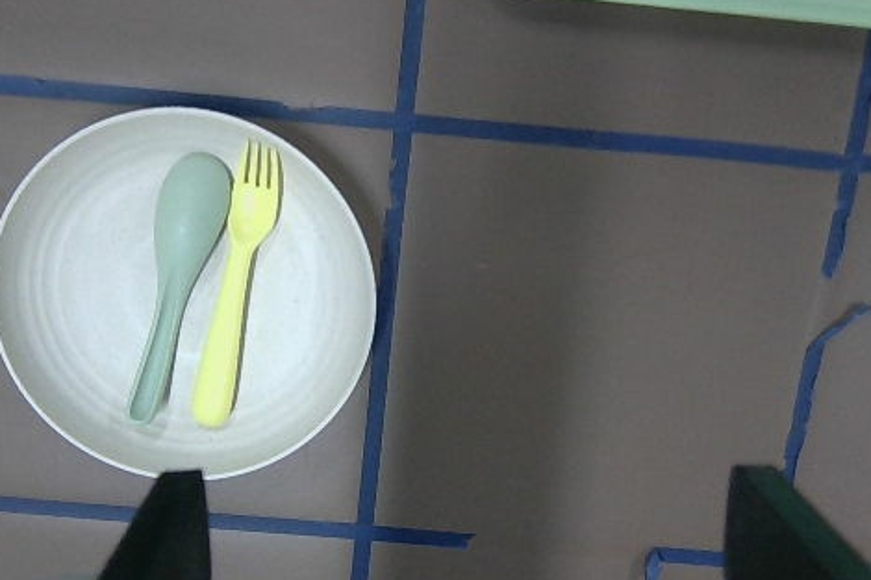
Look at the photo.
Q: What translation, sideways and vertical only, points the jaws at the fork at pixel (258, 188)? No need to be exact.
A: 9 cm to the left and 3 cm up
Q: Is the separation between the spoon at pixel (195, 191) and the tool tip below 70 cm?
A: yes
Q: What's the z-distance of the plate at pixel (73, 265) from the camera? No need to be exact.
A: 47 cm
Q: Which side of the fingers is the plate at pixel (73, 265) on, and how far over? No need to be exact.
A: 20 cm to the left
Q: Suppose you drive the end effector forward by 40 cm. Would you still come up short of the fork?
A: no
